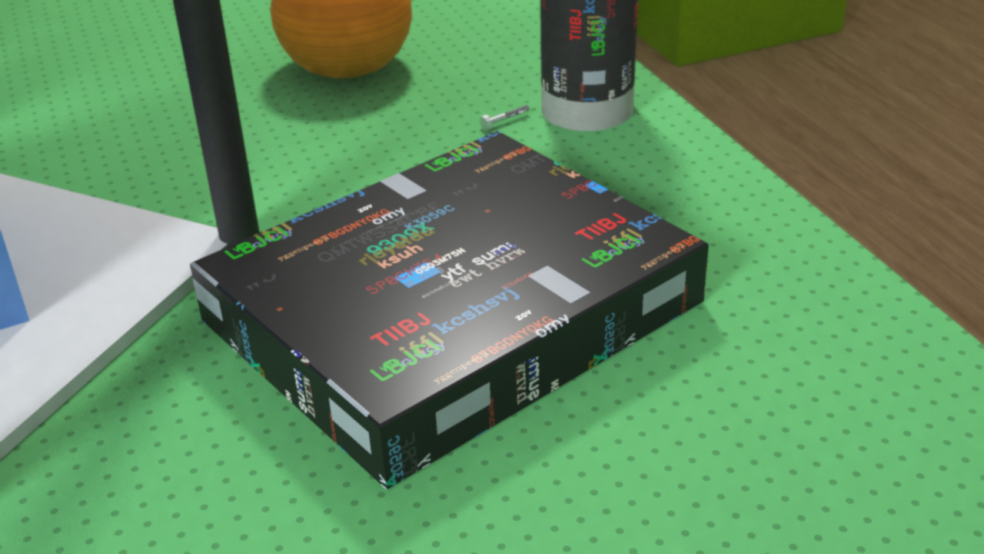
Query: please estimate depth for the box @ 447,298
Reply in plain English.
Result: The box @ 447,298 lies at roughly 41.3 cm from the camera.
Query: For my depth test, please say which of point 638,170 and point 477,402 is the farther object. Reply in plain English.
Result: Of point 638,170 and point 477,402, the one farther from the camera is point 638,170.
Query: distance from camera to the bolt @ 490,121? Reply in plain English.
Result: From the viewpoint of this photo, the bolt @ 490,121 is 56.5 cm away.
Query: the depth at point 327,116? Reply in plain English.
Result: Point 327,116 lies at roughly 58.6 cm from the camera.
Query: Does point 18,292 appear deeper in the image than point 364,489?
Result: Yes
